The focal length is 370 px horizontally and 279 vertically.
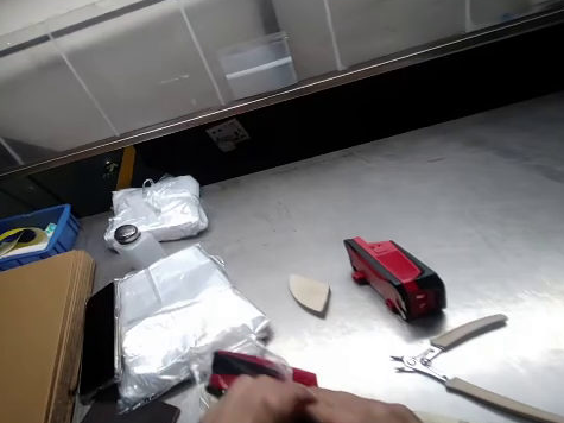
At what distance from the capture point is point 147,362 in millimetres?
452

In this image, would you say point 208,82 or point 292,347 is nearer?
point 292,347

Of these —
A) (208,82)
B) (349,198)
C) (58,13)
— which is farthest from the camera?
(349,198)

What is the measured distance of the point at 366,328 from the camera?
506mm

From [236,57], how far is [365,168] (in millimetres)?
357

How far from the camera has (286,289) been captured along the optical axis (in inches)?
21.81

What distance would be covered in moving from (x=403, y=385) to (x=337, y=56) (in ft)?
2.01

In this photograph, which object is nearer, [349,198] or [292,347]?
[292,347]

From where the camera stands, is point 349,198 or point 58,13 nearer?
point 58,13

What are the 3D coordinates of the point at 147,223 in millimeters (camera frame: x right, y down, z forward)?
(-230, 34, 638)

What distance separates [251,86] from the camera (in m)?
0.66

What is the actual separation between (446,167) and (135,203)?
549 mm

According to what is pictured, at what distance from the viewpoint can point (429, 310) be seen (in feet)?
1.63

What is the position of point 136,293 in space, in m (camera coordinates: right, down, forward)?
(-0.207, 0.159, 0.537)

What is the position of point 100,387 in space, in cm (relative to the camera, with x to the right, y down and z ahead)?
(-20.6, 26.7, 43.7)

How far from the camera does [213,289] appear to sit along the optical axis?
1.737 feet

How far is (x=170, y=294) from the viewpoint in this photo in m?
0.53

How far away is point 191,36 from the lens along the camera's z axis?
0.55 metres

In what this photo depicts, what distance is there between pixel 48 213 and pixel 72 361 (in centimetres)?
41.1

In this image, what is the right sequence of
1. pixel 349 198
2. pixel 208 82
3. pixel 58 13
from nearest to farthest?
pixel 58 13 → pixel 208 82 → pixel 349 198

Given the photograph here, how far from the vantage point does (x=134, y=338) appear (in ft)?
1.57

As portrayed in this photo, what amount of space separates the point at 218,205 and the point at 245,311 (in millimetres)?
293

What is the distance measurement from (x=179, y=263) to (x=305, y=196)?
27.9cm
